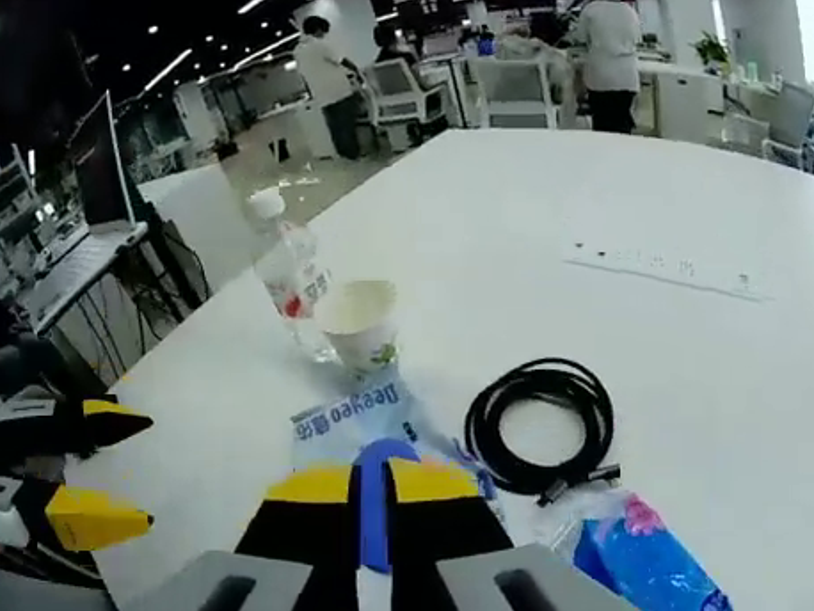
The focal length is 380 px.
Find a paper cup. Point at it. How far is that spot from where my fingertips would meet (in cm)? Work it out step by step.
Where the fingertips would meet: pixel (401, 457), depth ≈ 12.8 cm
Paper cup: pixel (354, 313), depth ≈ 31.0 cm
Ahead = object depth - fingertip depth = 31.0 - 12.8 = 18.2 cm
Right of the fingertips ≈ -2.4 cm
Down from the fingertips ≈ -4.7 cm
Total distance = sqrt(ahead^2 + right^2 + down^2) = sqrt(18.2^2 + (-2.4)^2 + (-4.7)^2) = 18.9 cm
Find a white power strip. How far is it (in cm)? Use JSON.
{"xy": [667, 269], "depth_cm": 33.2}
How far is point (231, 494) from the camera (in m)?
0.275
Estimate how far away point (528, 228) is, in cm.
47.5
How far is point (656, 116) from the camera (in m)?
1.934
